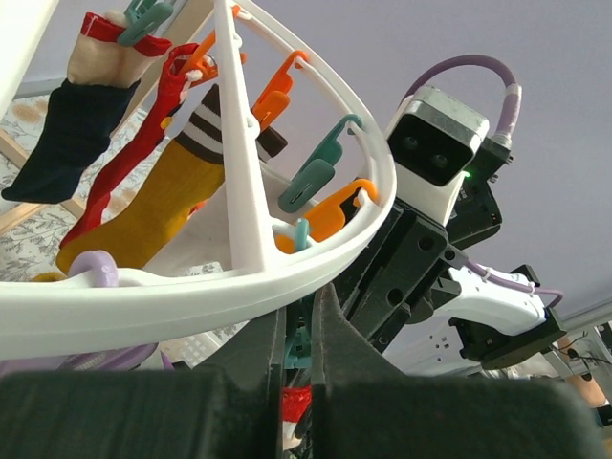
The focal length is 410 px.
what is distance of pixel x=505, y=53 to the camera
67.6 cm
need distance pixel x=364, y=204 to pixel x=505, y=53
65.8 cm
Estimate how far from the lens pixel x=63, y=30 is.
62.6 cm
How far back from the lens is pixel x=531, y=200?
75.9 cm
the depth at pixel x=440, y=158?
22.3 cm
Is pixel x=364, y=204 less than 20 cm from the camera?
Yes
